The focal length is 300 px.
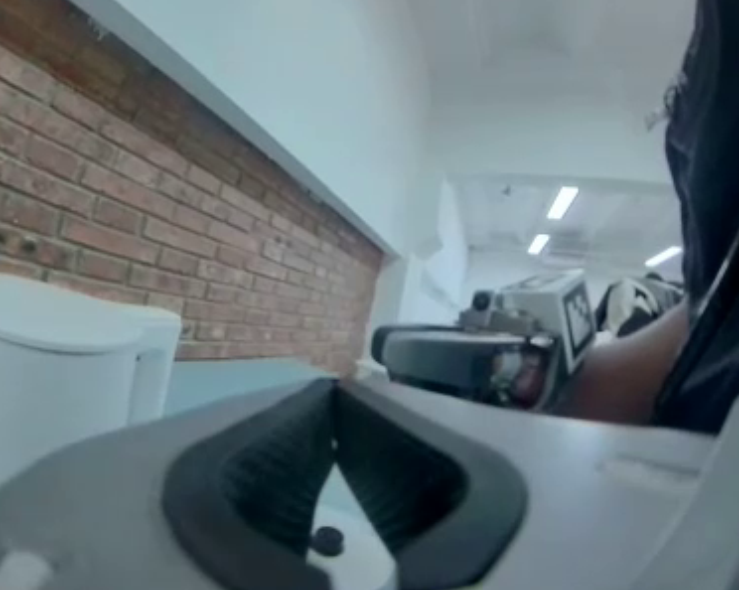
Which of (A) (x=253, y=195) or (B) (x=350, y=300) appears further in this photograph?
(B) (x=350, y=300)

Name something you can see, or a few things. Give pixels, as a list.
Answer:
- white plastic kettle (40, 372)

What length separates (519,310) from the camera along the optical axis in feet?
0.764

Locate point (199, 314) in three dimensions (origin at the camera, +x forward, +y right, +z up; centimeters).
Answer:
(76.7, -47.1, -7.1)

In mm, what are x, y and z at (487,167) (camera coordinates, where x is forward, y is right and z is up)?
(1918, 840, 842)

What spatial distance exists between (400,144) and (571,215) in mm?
3793

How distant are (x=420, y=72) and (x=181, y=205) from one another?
2051 millimetres

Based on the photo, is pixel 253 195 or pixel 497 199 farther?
pixel 497 199

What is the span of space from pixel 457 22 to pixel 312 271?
6.717ft

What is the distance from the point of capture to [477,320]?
0.846 feet

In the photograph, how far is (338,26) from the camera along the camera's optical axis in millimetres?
849

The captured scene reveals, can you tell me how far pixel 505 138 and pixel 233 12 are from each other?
1.987 metres

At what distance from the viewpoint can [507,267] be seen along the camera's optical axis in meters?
5.454

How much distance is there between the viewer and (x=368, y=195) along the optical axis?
134.6 centimetres

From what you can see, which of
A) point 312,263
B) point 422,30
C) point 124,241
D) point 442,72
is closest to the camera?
point 124,241

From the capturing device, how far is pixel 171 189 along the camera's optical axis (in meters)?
0.595

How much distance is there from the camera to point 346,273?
5.215 feet

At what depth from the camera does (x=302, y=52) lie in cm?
71.7
